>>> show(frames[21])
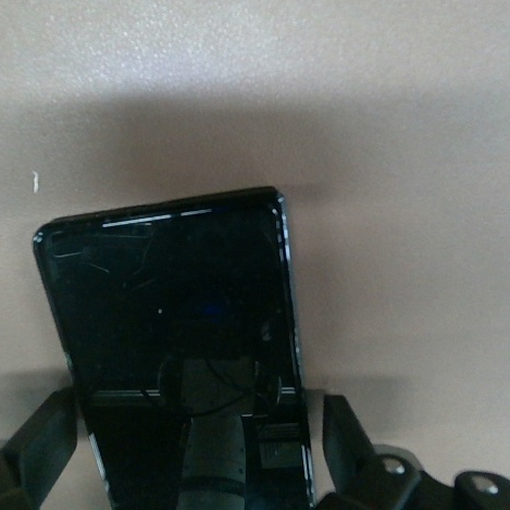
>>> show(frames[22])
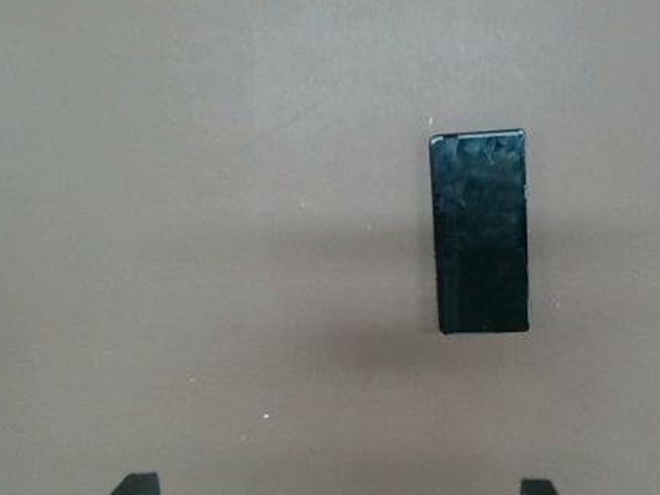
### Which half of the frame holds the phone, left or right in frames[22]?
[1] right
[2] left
1

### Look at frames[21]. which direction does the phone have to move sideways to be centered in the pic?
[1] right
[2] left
1

